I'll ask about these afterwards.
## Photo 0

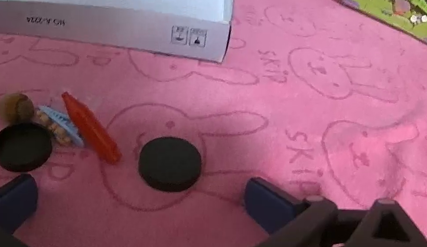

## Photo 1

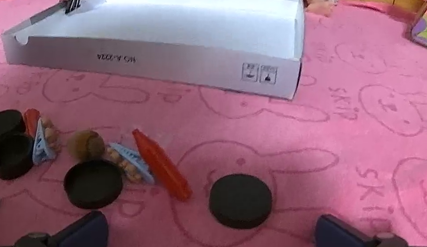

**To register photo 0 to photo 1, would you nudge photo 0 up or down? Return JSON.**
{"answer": "down"}

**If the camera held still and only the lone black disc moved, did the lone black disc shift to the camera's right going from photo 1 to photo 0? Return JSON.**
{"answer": "no"}

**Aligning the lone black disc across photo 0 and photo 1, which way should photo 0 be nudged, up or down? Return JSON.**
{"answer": "down"}

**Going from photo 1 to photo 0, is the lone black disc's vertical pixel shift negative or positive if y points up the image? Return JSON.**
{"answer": "positive"}

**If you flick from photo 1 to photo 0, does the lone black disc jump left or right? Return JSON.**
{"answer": "left"}

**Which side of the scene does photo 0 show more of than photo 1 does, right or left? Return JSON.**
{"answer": "right"}

